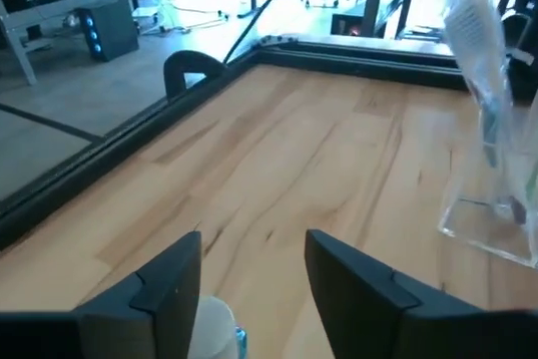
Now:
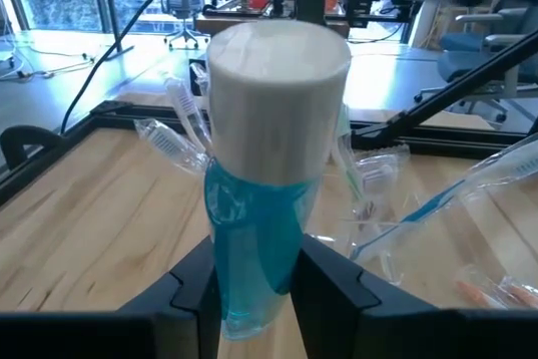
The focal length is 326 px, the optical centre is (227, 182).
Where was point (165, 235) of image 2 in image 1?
[358, 190]
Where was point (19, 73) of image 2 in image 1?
[161, 28]
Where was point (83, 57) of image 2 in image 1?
[218, 14]
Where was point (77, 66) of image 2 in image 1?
[212, 23]
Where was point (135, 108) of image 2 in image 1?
[301, 45]
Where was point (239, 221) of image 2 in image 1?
moved
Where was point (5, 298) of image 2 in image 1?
[172, 227]
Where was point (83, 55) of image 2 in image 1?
[218, 12]
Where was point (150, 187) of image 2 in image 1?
[328, 131]
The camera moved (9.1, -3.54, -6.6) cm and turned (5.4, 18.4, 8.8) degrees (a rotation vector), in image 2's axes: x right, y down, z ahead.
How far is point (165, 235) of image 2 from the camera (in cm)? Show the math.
Match in image 1: (358, 190)
Lens distortion: small
Without the rotation = (358, 190) rotated by (-5.4, -18.4, -8.8) degrees = (249, 208)
Shift in x = 249 - 165 = 84 px
Pixels from centre = 249 - 227 = 22 px
Depth = (focal length * move right - pixels from centre * move ahead) / shift = (326 * 9.1 - 22 * (-6.6)) / 84 = (2966.6 - (-145.2)) / 84 = 3111.8 / 84 = 37.0 cm
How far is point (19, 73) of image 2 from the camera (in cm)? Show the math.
Match in image 1: (161, 28)
Lens distortion: small
Without the rotation = (161, 28) rotated by (-5.4, -18.4, -8.8) degrees = (22, 67)
Shift in y = 67 - 73 = -6 px, too small to triangulate
Estimated depth ~ 355.4 cm
